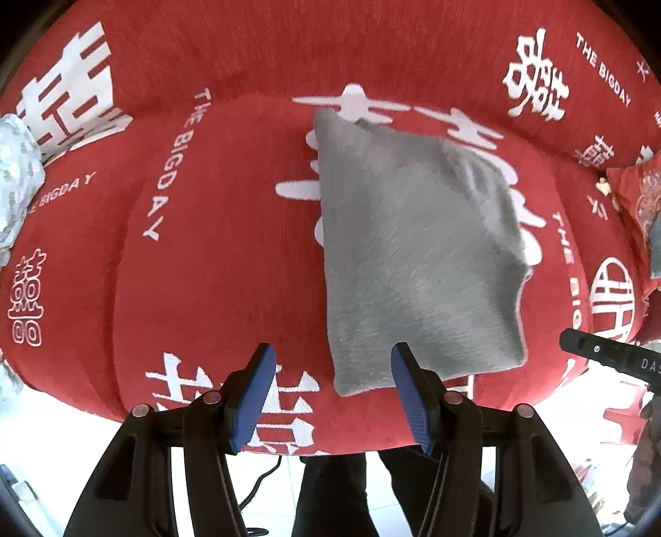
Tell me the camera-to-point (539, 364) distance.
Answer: I'd estimate 24.6 cm.
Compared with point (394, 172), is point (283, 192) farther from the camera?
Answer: Yes
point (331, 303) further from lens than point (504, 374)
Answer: No
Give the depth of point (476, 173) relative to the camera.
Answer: Point (476, 173) sits about 23.8 cm away.
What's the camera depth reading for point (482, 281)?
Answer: Depth: 20.5 cm.
